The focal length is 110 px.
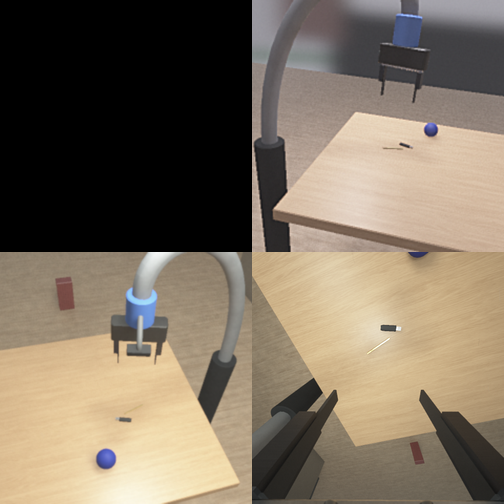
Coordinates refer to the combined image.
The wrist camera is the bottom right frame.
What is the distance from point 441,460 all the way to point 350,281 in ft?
7.527

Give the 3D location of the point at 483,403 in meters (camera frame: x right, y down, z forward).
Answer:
(0.351, 0.083, 0.361)

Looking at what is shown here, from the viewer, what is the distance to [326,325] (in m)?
0.272

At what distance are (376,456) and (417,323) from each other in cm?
193.0

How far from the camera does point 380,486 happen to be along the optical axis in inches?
79.53

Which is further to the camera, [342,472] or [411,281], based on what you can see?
[342,472]

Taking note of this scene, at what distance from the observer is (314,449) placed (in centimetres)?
159.2

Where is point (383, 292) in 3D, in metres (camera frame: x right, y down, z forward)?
(0.013, -0.191, 0.243)

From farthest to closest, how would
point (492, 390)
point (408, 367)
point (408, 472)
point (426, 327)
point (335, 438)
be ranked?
point (408, 472), point (335, 438), point (492, 390), point (408, 367), point (426, 327)

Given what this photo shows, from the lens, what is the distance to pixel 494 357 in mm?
299

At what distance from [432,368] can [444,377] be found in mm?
51

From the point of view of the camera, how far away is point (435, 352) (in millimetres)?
295

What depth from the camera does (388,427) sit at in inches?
16.30

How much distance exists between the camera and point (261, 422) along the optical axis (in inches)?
54.82

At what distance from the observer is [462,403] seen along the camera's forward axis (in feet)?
1.190

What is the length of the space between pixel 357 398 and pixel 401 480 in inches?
94.71

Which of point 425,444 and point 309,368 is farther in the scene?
point 425,444
